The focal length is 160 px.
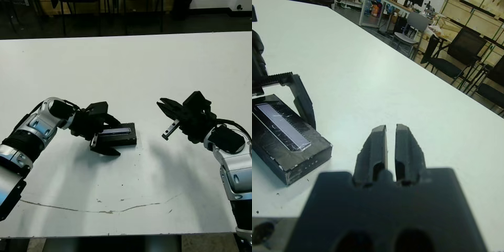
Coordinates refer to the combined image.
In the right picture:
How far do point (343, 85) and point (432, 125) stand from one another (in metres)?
0.206

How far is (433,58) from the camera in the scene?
7.495 ft

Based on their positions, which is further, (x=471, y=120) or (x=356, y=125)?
(x=471, y=120)

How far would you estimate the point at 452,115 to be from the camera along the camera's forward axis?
1.298 ft

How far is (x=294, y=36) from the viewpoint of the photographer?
0.446m

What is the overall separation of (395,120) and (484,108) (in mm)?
388

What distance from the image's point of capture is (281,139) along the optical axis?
0.174 m

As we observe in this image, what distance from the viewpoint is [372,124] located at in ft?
0.898

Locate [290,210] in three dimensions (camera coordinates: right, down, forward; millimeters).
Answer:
(-82, 79, 147)

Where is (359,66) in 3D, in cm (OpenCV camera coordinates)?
(-5.0, -15.7, 43.0)

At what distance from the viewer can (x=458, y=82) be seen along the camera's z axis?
2.437 m

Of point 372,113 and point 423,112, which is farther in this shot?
point 423,112

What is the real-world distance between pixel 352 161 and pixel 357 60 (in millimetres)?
343

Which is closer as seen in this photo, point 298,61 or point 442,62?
point 298,61

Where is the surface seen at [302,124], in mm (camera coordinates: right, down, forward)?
(-91, -1, 198)

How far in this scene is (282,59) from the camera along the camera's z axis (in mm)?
339

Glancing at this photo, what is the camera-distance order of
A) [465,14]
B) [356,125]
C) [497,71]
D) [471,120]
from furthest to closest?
[465,14] > [497,71] > [471,120] > [356,125]

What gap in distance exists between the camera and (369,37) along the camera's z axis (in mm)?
680

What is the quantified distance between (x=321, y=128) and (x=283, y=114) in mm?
49

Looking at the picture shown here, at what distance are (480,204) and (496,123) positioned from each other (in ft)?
1.119

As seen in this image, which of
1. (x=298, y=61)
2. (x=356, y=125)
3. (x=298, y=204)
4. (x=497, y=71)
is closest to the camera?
(x=298, y=204)

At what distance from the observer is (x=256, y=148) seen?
171 millimetres

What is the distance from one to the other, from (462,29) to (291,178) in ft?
9.771
